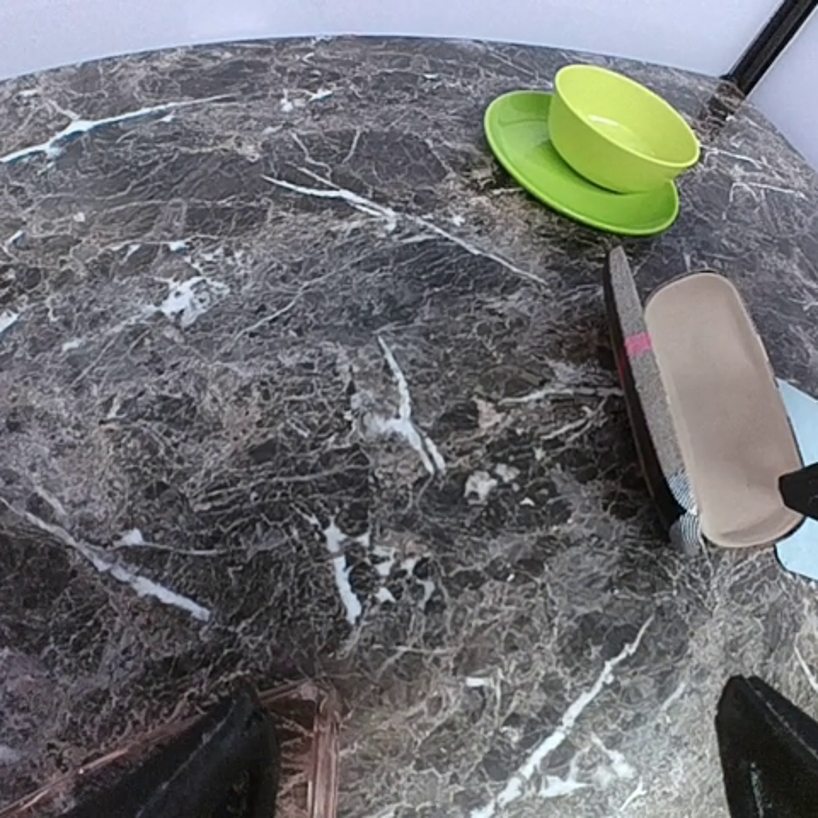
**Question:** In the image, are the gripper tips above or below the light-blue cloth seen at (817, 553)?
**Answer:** Below

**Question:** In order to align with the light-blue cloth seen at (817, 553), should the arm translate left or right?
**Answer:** Right

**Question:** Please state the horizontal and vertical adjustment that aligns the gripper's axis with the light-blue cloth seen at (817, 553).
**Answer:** Right: 19.1 cm, down: 11.1 cm

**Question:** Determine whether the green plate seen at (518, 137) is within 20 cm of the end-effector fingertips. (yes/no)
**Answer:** No

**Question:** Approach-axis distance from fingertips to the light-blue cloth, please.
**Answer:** 17.9 cm

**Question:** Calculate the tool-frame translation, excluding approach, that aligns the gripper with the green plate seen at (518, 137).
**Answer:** Right: 1.8 cm, up: 10.8 cm

